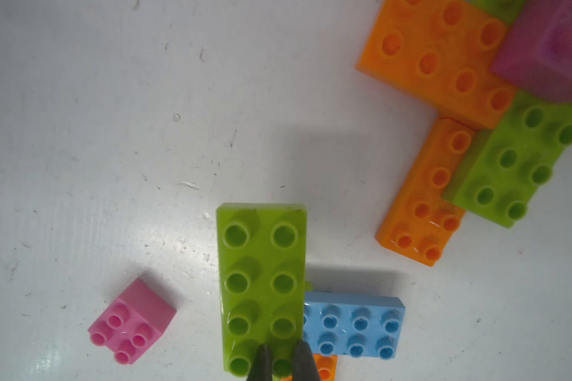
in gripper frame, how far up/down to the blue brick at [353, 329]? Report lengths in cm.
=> In the end effector's frame, the vertical correction needed to align with the blue brick at [353, 329] is 2.6 cm down.
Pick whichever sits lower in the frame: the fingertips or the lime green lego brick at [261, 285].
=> In the frame, the fingertips appear lower than the lime green lego brick at [261, 285].
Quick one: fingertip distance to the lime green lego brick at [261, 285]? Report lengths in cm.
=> From the fingertips, the distance to the lime green lego brick at [261, 285] comes to 2.9 cm.
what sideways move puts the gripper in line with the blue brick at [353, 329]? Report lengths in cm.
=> I need to move sideways to line up with the blue brick at [353, 329], and the move is 4.7 cm to the right.
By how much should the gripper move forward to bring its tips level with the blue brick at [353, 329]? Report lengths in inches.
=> The approach depth from the fingertips to the blue brick at [353, 329] is about 1.2 in.
